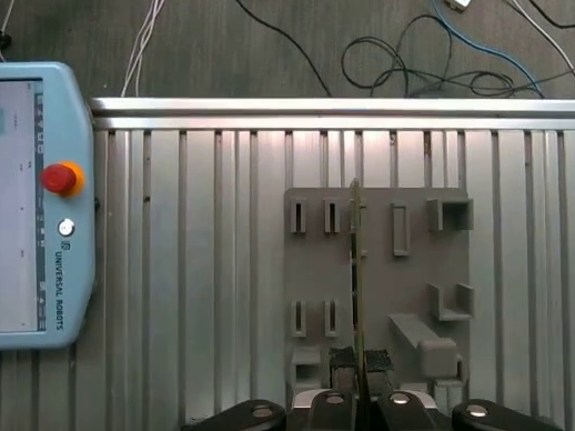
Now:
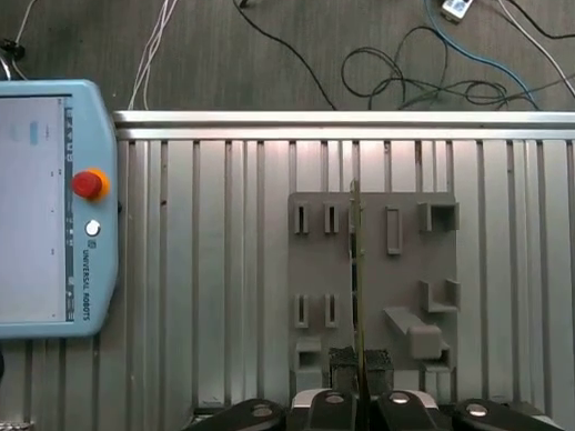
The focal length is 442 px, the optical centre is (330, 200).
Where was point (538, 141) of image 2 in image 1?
[559, 132]
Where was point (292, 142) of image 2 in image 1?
[288, 133]
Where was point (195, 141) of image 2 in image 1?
[182, 131]
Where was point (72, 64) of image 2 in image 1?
[61, 54]
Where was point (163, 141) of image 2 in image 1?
[146, 131]
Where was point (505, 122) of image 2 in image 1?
[523, 111]
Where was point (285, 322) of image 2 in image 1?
[281, 330]
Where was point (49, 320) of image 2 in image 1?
[18, 329]
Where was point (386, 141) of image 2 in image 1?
[392, 131]
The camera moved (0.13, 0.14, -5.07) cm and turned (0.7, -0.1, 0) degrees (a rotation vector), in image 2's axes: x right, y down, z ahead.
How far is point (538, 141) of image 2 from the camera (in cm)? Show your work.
In image 1: (559, 132)
Lens distortion: small
Without the rotation = (559, 132) rotated by (-0.7, 0.1, 0) degrees = (560, 137)
Disparity in x = 560 - 538 = 22 px
Pixels from centre = 560 - 330 = 230 px
Depth = (focal length · move right - pixels from centre · move ahead) / disparity = (442 · 0.13 - 230 · (-5.07)) / 22 = (57.46 - (-1166.1)) / 22 = 1223.56 / 22 = 55.6 cm
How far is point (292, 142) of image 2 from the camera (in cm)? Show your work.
In image 1: (288, 133)
Lens distortion: small
Without the rotation = (288, 133) rotated by (-0.7, 0.1, 0) degrees = (289, 139)
Disparity in x = 289 - 292 = -3 px, too small to triangulate
Estimated depth ≈ 55.8 cm
